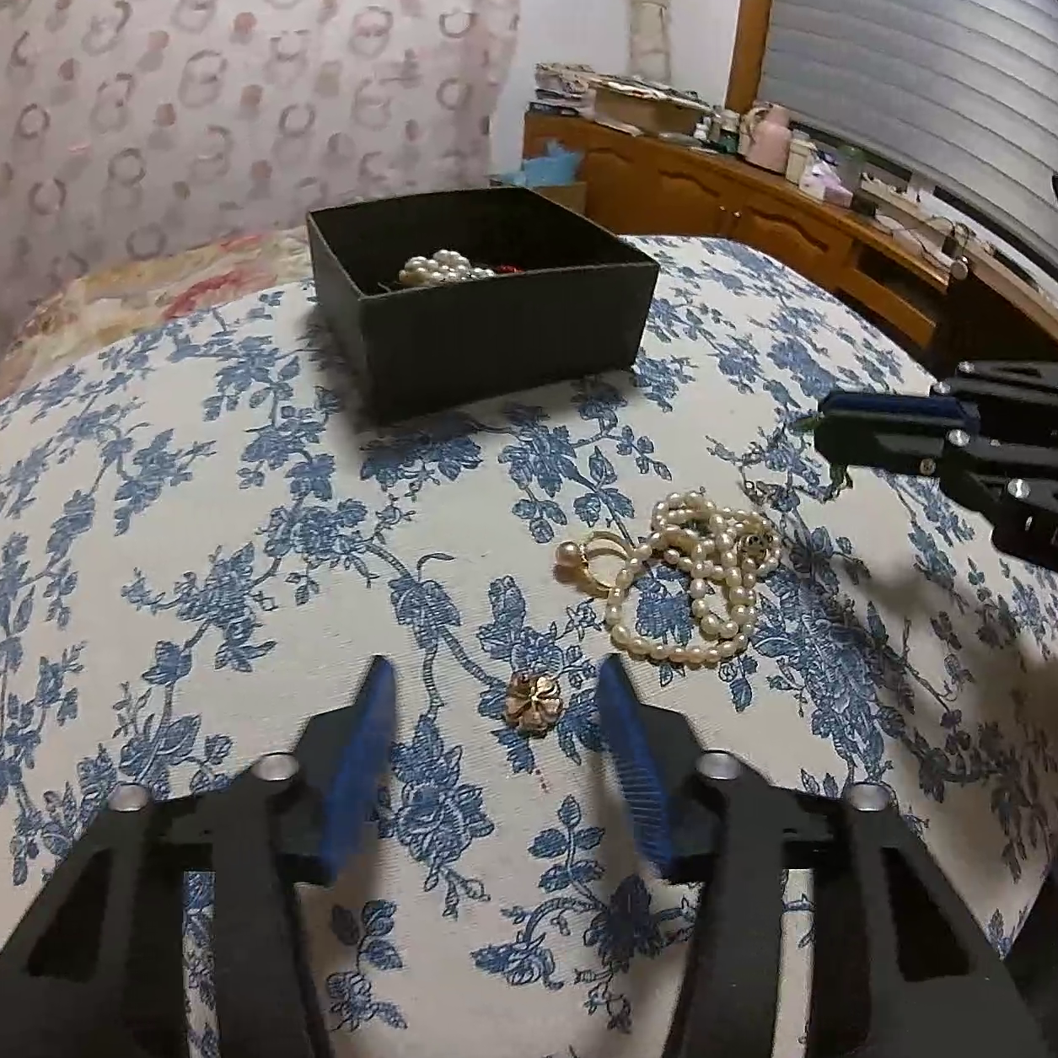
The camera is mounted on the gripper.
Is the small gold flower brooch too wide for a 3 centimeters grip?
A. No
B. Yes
A
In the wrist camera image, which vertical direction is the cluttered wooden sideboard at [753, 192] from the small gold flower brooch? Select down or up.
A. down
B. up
B
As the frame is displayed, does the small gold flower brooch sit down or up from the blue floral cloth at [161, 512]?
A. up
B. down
B
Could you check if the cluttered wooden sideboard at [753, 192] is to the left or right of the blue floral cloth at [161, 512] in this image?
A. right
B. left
A
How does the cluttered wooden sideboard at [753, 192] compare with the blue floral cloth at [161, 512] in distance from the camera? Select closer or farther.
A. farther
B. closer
A
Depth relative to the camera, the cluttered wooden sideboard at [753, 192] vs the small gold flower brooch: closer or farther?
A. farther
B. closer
A
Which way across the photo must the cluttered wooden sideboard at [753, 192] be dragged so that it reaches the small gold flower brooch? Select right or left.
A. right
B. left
B
